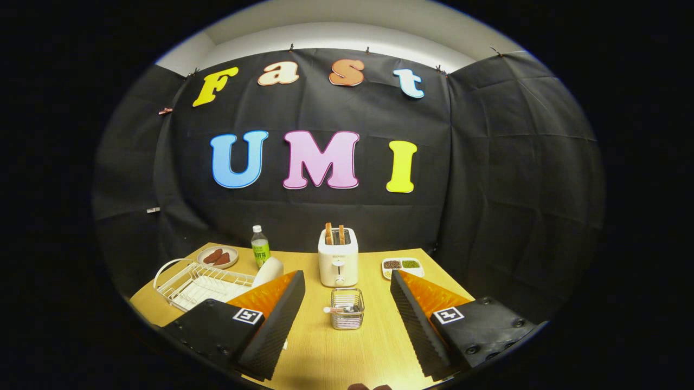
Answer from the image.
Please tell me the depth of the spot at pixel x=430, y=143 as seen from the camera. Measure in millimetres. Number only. 903
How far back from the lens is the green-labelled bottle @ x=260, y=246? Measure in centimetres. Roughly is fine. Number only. 52
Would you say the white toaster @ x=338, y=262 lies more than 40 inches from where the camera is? No.
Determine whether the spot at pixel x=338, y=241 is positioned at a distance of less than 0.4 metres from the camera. No.
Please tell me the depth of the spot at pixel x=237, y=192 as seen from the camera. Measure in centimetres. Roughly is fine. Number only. 73
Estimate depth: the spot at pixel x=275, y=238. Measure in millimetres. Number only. 801
